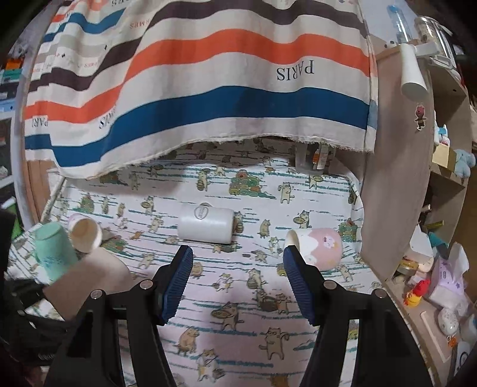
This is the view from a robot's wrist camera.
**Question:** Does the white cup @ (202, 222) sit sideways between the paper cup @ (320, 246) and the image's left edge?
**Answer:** yes

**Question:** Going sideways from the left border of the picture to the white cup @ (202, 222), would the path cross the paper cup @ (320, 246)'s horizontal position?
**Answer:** no

